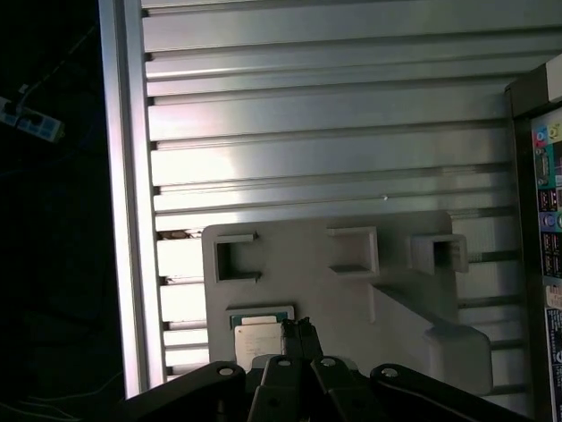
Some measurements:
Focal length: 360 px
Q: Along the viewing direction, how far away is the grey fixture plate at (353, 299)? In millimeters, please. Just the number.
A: 304
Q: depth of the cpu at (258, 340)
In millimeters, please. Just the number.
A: 287
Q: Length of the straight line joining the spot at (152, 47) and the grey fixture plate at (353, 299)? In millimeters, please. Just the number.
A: 284
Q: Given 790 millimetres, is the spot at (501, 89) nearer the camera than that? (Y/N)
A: Y
